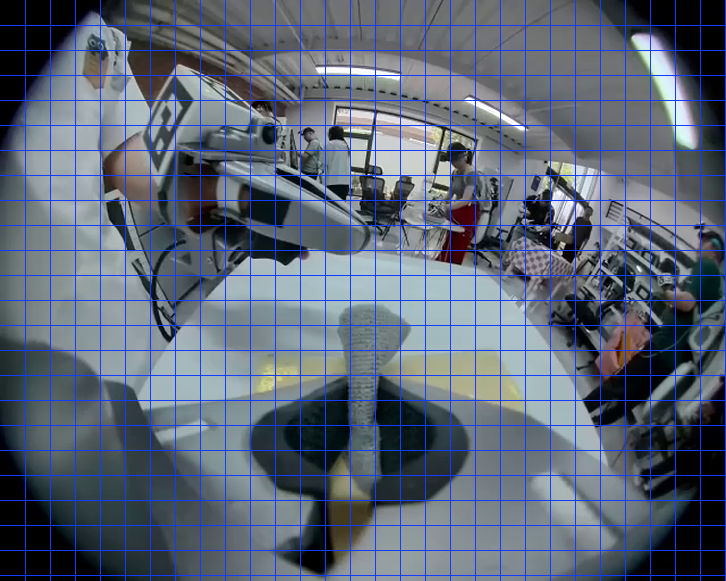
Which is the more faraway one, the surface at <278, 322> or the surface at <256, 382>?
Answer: The surface at <278, 322>.
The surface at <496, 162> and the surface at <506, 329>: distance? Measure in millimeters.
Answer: 5178 mm.
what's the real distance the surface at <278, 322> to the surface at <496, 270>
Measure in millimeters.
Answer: 3529 mm.
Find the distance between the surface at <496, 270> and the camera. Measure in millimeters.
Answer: 2654 mm.
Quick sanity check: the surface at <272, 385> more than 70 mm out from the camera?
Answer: Yep.
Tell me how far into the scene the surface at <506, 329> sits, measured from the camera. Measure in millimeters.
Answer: 259 mm.
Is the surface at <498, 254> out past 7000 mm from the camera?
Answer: Nope.
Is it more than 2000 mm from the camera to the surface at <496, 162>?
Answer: Yep.
